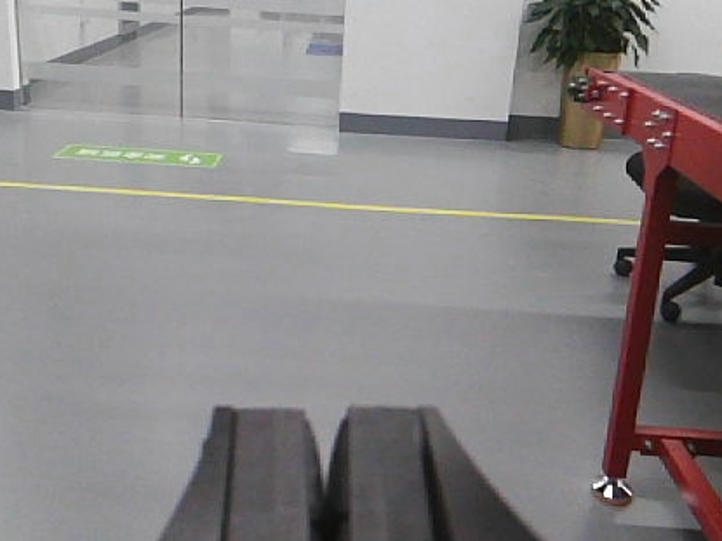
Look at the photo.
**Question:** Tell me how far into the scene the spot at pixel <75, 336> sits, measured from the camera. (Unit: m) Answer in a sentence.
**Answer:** It's roughly 2.18m from the lens.

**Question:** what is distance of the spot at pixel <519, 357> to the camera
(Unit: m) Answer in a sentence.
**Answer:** It's 2.26m away.

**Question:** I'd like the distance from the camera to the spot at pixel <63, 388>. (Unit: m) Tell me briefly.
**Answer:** 1.94m, roughly.

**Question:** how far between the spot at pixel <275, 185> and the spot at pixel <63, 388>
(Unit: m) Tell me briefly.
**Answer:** roughly 1.85m

